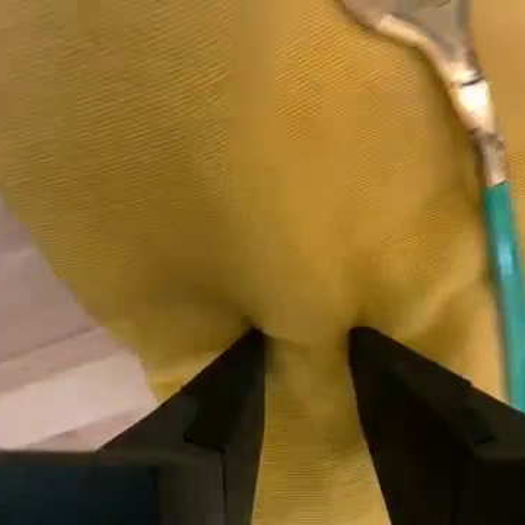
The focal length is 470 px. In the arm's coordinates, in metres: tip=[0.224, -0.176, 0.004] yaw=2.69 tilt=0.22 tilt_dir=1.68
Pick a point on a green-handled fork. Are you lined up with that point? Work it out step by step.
Green-handled fork: pixel (428, 22)
Going straight down, the gripper lands at: (311, 350)
Gap right in the image ≈ 0.020 m
Gap up in the image ≈ 0.067 m
Image right, in the arm's axes = (cos(yaw), sin(yaw)) = (cos(2.69), sin(2.69)) = (-0.900, 0.436)
Image up, in the arm's axes = (-sin(yaw), cos(yaw)) = (-0.436, -0.900)
Move = gap right × image right + gap up × image up = 0.020 × (-0.900, 0.436) + 0.067 × (-0.436, -0.900) = (-0.047, -0.052) m
Target = tip + move = (0.224, -0.176) + (-0.047, -0.052) = (0.177, -0.228) m
Length of the move = √((-0.047)² + (-0.052)²) = 0.070 m
Lined up (within 0.02 m)? 0.070 ≥ 0.02, so no
